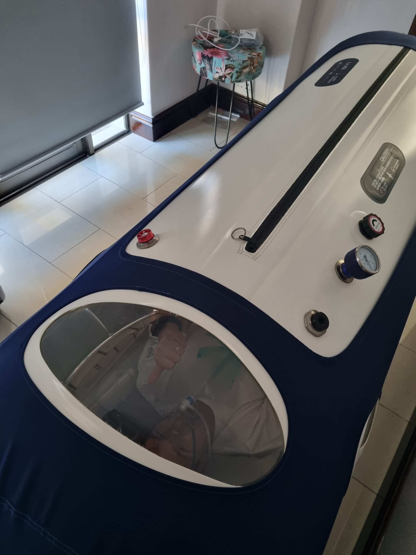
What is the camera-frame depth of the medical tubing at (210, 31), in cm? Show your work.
Edge pixels: (194, 37), (239, 37)
Real size parallel to the image plane ≈ 24.6 cm
Size in pixels = 239 − 194 = 45 px
Focal length ≈ 420 px
Distance from the camera = focal length × real size / size in pixels = 420 × 24.6 / 45 = 229.6 cm
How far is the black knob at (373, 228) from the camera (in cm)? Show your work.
Edge pixels: (365, 216), (377, 236)
Real size parallel to the image plane ≈ 5.6 cm
Size in pixels = √((377 − 365)² + (236 − 216)²) = 23 px
Distance from the camera = focal length × real size / size in pixels = 420 × 5.6 / 23 = 102.3 cm
